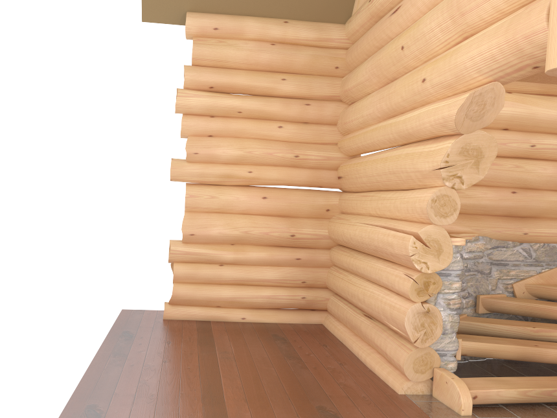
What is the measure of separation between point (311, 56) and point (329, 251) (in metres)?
2.84

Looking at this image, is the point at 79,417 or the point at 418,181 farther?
the point at 418,181

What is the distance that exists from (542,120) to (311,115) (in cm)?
300

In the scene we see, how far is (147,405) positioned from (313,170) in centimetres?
459

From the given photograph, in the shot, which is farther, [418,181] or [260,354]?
[260,354]

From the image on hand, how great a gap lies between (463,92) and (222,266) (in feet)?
14.9

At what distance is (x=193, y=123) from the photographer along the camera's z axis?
8118 millimetres

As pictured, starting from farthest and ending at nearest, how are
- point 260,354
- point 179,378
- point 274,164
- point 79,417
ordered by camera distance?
1. point 274,164
2. point 260,354
3. point 179,378
4. point 79,417

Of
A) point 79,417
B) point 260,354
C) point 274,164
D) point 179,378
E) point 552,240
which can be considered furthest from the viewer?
point 274,164

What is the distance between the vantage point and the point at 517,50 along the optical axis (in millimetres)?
3903

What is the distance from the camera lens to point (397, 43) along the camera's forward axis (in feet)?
19.9

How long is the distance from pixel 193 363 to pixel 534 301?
4001mm

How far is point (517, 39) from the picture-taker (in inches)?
152

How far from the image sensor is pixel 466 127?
484 cm

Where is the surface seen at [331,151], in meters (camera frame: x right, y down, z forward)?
(0.77, -0.84, 8.41)

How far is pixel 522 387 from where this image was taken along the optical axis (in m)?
5.28

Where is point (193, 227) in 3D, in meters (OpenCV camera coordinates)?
(-1.20, 0.27, 8.12)

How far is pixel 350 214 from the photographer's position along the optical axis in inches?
313

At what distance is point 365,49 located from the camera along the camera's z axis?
7503 mm

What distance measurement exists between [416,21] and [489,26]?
1504 mm

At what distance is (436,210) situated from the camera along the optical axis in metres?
5.33

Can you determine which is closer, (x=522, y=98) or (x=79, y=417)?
(x=79, y=417)

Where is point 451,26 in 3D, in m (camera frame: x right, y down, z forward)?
(1.47, -1.54, 4.94)
